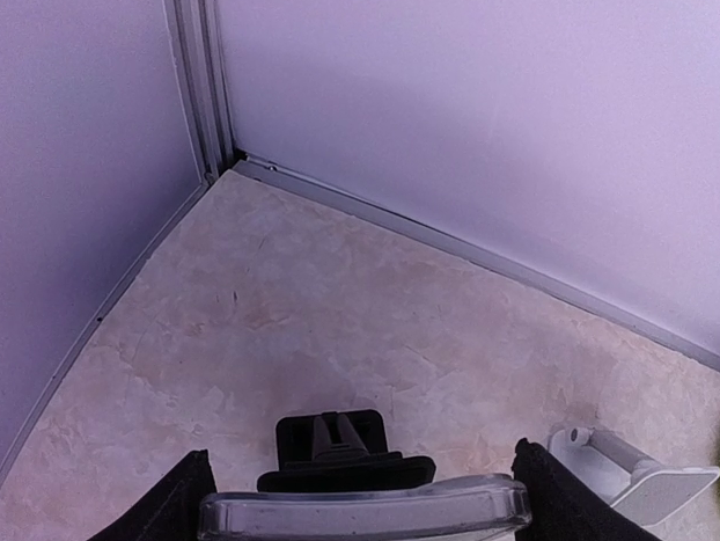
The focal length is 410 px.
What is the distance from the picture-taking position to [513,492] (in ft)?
0.233

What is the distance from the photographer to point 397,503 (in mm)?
67

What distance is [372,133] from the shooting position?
1.083 ft

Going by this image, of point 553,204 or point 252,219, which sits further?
point 252,219

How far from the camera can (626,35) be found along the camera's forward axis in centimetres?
17.9

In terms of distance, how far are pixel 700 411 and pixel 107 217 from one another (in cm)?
56.6

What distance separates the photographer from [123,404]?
248mm

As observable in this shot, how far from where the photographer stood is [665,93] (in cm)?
19.1

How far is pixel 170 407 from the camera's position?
0.253m

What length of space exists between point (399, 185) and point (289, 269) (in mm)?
125

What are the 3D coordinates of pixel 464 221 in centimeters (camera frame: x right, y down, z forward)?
(9.4, -4.4, 36.0)

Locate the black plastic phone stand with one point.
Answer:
(336, 447)

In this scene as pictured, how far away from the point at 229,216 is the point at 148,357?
144mm

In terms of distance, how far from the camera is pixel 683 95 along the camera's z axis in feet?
0.607

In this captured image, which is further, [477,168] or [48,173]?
[477,168]

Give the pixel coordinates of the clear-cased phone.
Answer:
[364, 509]

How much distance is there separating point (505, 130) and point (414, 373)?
188 mm

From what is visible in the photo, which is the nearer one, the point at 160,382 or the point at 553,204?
the point at 160,382

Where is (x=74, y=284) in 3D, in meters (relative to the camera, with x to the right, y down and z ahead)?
(-0.239, 0.012, 0.285)
